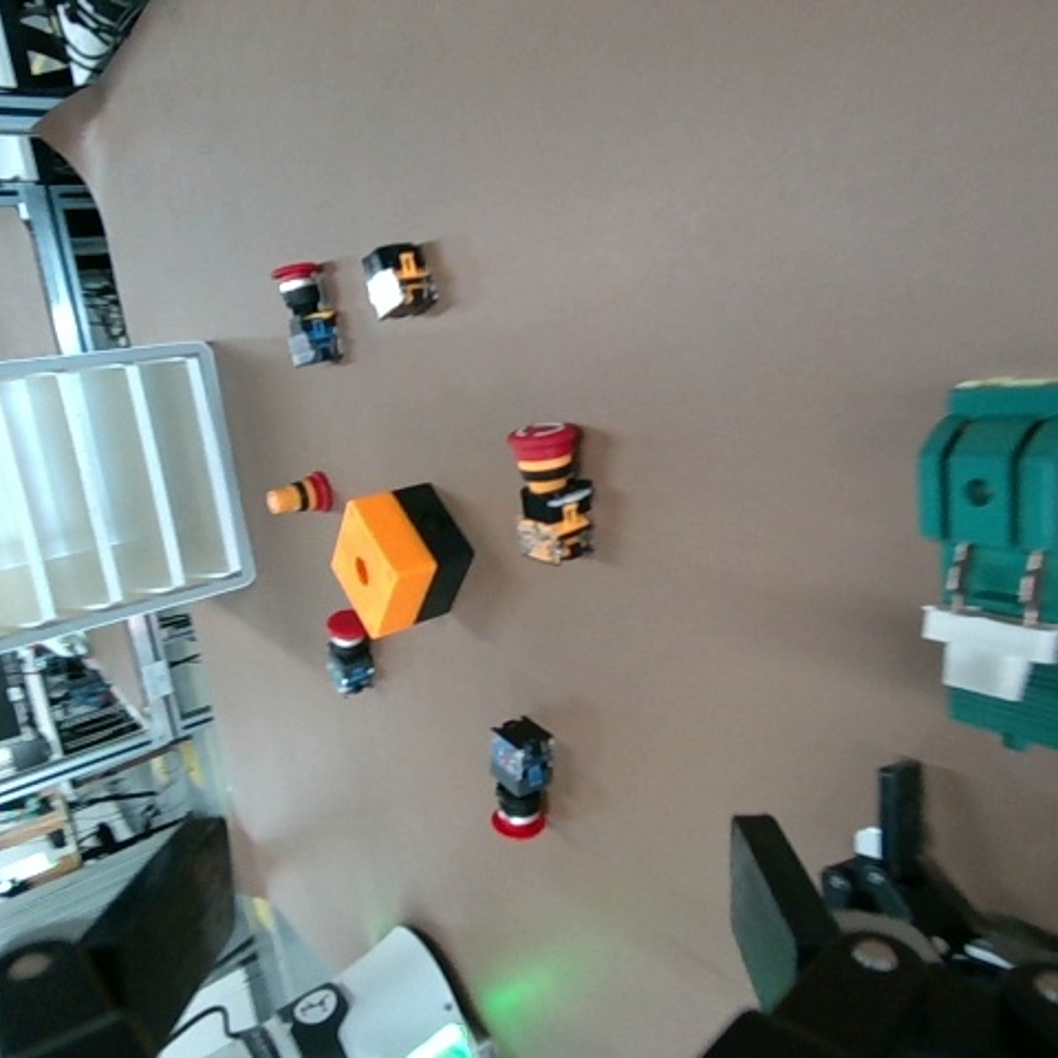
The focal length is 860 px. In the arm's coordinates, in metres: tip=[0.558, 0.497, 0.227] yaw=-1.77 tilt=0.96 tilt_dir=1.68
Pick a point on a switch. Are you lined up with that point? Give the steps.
Switch: pixel (1023, 563)
Going straight down, the gripper lands at: (989, 582)
Offset right in the image: about 0.008 m
Offset up in the image: about 0.009 m
Image right, in the arm's axes = (cos(yaw), sin(yaw)) = (cos(-1.77), sin(-1.77)) = (-0.198, -0.980)
Image up, in the arm's axes = (-sin(yaw), cos(yaw)) = (0.980, -0.198)
Move = offset right * image right + offset up * image up = 0.008 * (-0.198, -0.980) + 0.009 * (0.980, -0.198) = (0.007, -0.010) m
Target = tip + move = (0.558, 0.497) + (0.007, -0.010) = (0.565, 0.487) m
Length of the move = sqrt(0.007^2 + (-0.010)^2) = 0.012 m
Lined up (within 0.02 m)? 0.012 < 0.02, so yes
